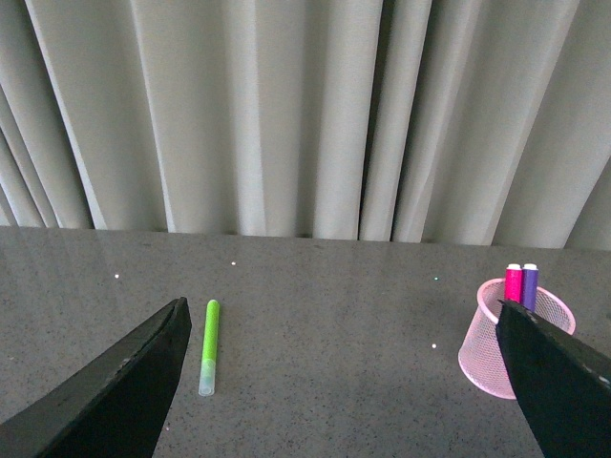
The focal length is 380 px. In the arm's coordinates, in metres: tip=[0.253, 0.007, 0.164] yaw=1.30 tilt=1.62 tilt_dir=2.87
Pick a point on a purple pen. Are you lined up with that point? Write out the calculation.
Purple pen: at (529, 271)
Going straight down, the gripper lands: below the image
Error right in the image ≈ 0.224 m
Error up in the image ≈ 0.242 m
Image right, in the arm's axes = (cos(yaw), sin(yaw)) = (cos(1.30), sin(1.30)) = (0.267, 0.964)
Image up, in the arm's axes = (-sin(yaw), cos(yaw)) = (-0.964, 0.267)
Move = error right * image right + error up * image up = 0.224 * (0.267, 0.964) + 0.242 * (-0.964, 0.267) = (-0.173, 0.281) m
New position = tip + move = (0.253, 0.007) + (-0.173, 0.281) = (0.080, 0.288) m
Distance to move = sqrt((-0.173)^2 + 0.281^2) = 0.330 m
Lined up (within 0.02 m)? 0.330 >= 0.02, so no
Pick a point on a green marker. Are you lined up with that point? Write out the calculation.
Green marker: at (211, 333)
Going straight down, the gripper lands: below the image
Error right in the image ≈ -0.111 m
Error up in the image ≈ 0.267 m
Image right, in the arm's axes = (cos(yaw), sin(yaw)) = (cos(1.30), sin(1.30)) = (0.267, 0.964)
Image up, in the arm's axes = (-sin(yaw), cos(yaw)) = (-0.964, 0.267)
Move = error right * image right + error up * image up = -0.111 * (0.267, 0.964) + 0.267 * (-0.964, 0.267) = (-0.287, -0.036) m
New position = tip + move = (0.253, 0.007) + (-0.287, -0.036) = (-0.034, -0.029) m
Distance to move = sqrt((-0.287)^2 + (-0.036)^2) = 0.289 m
Lined up (within 0.02 m)? 0.289 >= 0.02, so no
